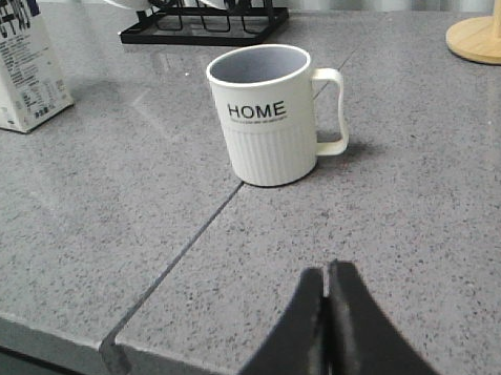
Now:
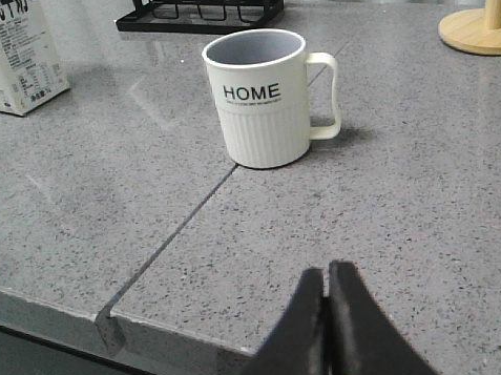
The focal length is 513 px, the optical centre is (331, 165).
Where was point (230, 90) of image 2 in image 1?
[234, 109]
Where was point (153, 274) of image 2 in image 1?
[158, 299]
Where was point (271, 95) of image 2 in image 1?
[276, 112]
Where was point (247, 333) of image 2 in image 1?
hidden
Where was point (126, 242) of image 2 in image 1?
[131, 265]
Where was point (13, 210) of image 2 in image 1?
[16, 232]
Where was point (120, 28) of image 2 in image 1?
[124, 41]
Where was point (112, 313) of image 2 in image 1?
[117, 341]
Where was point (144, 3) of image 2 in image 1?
[148, 15]
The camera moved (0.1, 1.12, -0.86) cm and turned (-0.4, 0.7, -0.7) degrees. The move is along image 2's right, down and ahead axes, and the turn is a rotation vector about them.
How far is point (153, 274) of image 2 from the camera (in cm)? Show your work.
Same point in image 1: (158, 299)
Lens distortion: small
Corrected for the turn = (158, 299) rotated by (0.4, -0.7, 0.7) degrees = (150, 294)
Shift in y = 294 − 274 = 20 px
Pixels from centre = 294 − 165 = 129 px
Depth = (focal length × move down − pixels from centre × move ahead) ÷ shift = (513 × 1.12 − 129 × (-0.86)) ÷ 20 = (574.56 − (-110.94)) ÷ 20 = 685.5 ÷ 20 = 34.3 cm
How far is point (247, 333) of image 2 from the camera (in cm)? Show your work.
Same point in image 1: hidden, so can't triangulate
Depth by eye ≈ 29.3 cm
